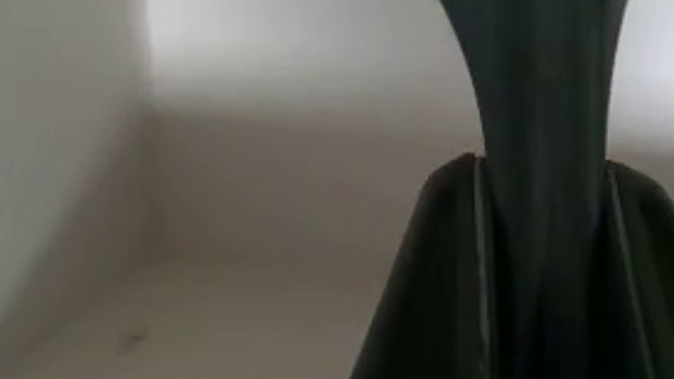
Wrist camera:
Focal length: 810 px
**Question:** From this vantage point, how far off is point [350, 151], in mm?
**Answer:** roughly 324 mm

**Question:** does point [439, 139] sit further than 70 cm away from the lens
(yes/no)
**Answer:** no

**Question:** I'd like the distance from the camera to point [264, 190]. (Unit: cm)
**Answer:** roughly 33.9 cm

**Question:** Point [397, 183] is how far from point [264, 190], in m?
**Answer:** roughly 0.055 m

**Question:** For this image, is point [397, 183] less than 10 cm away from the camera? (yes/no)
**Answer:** no

